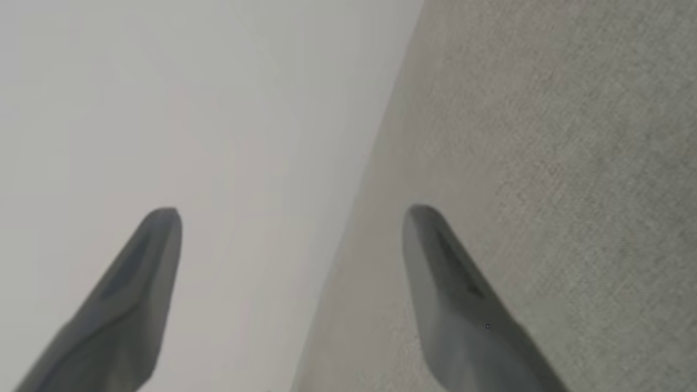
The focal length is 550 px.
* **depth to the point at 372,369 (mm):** 396
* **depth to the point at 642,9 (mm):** 180
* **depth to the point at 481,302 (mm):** 86
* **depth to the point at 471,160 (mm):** 282
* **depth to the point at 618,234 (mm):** 188
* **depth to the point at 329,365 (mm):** 526
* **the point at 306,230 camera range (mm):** 662
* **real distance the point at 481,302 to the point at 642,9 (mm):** 142
